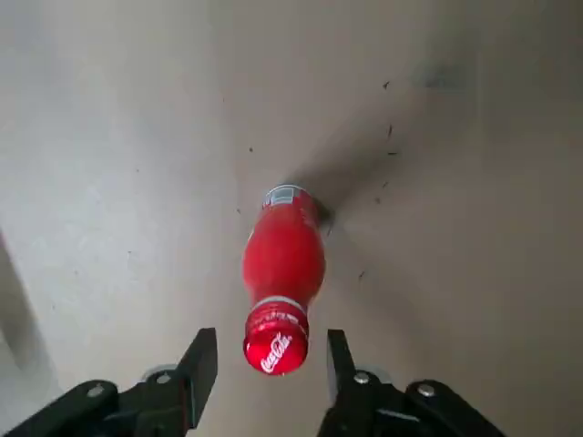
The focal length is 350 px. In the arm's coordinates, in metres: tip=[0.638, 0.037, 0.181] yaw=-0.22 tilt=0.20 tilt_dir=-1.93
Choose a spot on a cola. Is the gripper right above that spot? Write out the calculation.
Cola: pixel (283, 264)
Where the gripper would land: (273, 343)
Error right in the image ≈ 0.003 m
Error up in the image ≈ 0.020 m
Image right, in the arm's axes = (cos(yaw), sin(yaw)) = (cos(-0.22), sin(-0.22)) = (0.976, -0.218)
Image up, in the arm's axes = (-sin(yaw), cos(yaw)) = (0.218, 0.976)
Move = error right * image right + error up * image up = 0.003 * (0.976, -0.218) + 0.020 * (0.218, 0.976) = (0.007, 0.019) m
New position = tip + move = (0.638, 0.037) + (0.007, 0.019) = (0.645, 0.056) m
Length of the move = sqrt(0.007^2 + 0.019^2) = 0.02025 m
Lined up (within 0.02 m)? 0.02025 >= 0.02, so no
